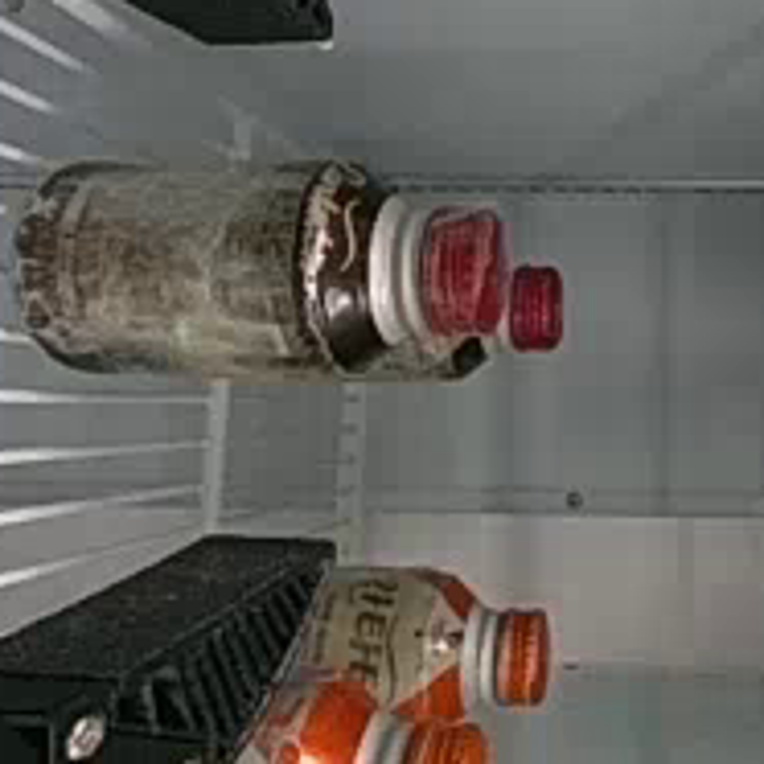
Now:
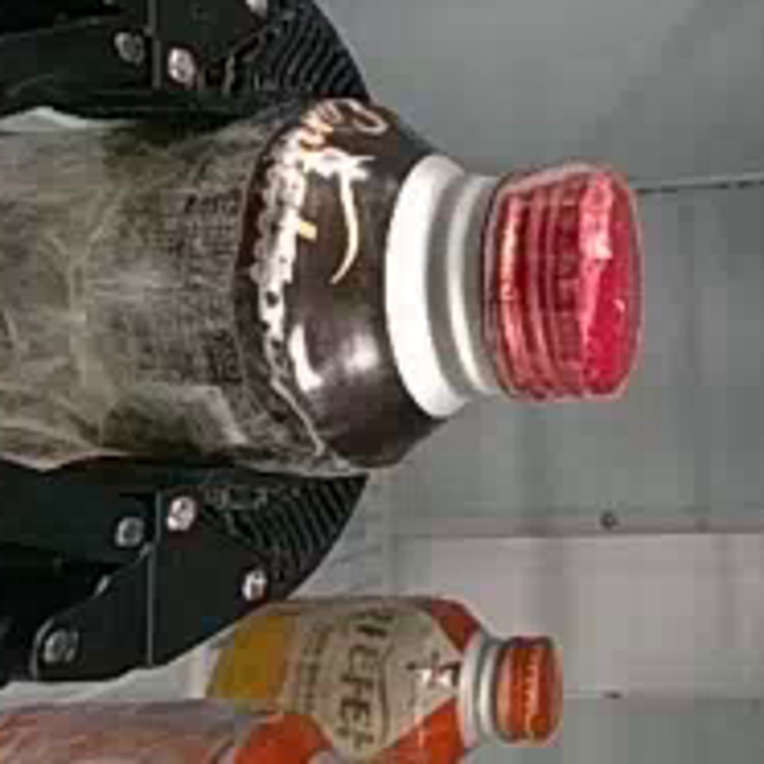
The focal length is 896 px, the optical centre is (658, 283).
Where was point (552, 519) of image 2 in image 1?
[516, 497]
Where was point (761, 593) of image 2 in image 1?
[718, 575]
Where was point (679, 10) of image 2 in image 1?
[726, 39]
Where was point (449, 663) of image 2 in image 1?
[454, 631]
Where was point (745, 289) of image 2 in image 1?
[718, 289]
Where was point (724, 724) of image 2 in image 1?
[677, 696]
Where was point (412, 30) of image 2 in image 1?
[471, 33]
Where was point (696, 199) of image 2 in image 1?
[676, 200]
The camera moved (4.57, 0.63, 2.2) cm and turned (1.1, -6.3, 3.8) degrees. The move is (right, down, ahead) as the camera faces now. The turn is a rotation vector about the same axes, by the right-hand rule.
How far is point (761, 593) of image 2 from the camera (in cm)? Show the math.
Match in image 1: (718, 575)
Lens distortion: small
With the camera's turn undone = (718, 575) rotated by (-1.1, 6.3, -3.8) degrees = (839, 591)
Disparity in x = 839 − 761 = 78 px
Pixels from centre = 839 − 658 = 181 px
Depth = (focal length × move right − pixels from centre × move ahead) ÷ disparity = (896 × 4.57 − 181 × 2.2) ÷ 78 = (4094.72 − 398.2) ÷ 78 = 3696.52 ÷ 78 = 47.4 cm
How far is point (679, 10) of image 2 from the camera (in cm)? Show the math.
Match in image 1: (726, 39)
Lens distortion: small
With the camera's turn undone = (726, 39) rotated by (-1.1, 6.3, -3.8) degrees = (810, 47)
Disparity in x = 810 − 679 = 131 px
Pixels from centre = 810 − 658 = 152 px
Depth = (focal length × move right − pixels from centre × move ahead) ÷ disparity = (896 × 4.57 − 152 × 2.2) ÷ 131 = (4094.72 − 334.4) ÷ 131 = 3760.32 ÷ 131 = 28.7 cm
